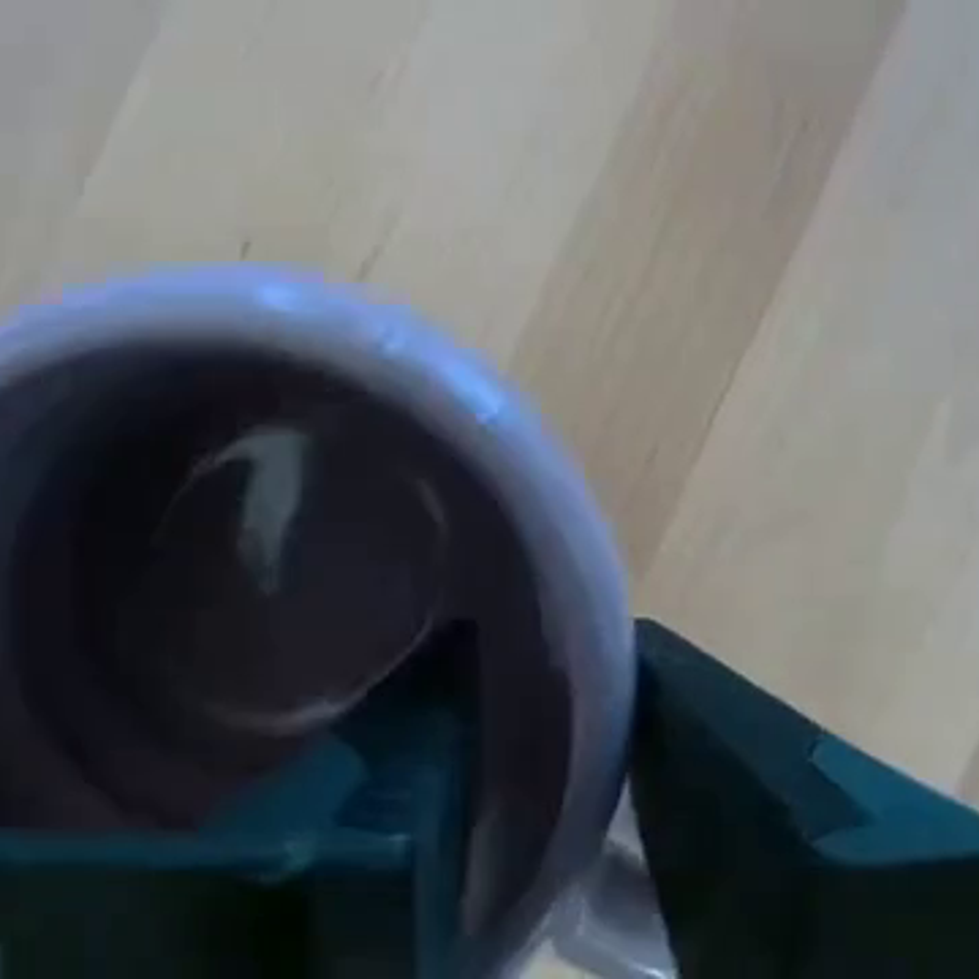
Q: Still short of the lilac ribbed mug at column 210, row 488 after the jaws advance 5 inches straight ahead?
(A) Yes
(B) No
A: B
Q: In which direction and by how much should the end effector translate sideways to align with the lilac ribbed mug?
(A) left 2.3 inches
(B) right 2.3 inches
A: A
